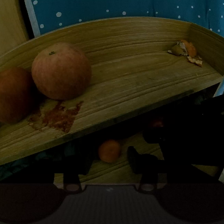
The small round orange tangerine at (109, 150) — depth? Give it in mm. Tell me briefly. Answer: Approximately 146 mm.
Compare the depth of the surface at (137, 34) and the surface at (79, 101); which is closer to the camera? Tell me briefly. Answer: the surface at (79, 101)
From where this photo was taken, how far away is the surface at (117, 169)? Give it in mm. Answer in a sentence. Answer: I'd estimate 151 mm.
Which one is more distant from the lens: the surface at (182, 81) or the surface at (72, 124)? Tell me briefly. Answer: the surface at (182, 81)
What's the distance from my viewpoint to the surface at (139, 87)? Give it in mm. Tell me briefly. Answer: Roughly 147 mm.
what is distance of the surface at (170, 22) to the camera
Give it in mm. Tell me briefly. Answer: Around 172 mm.
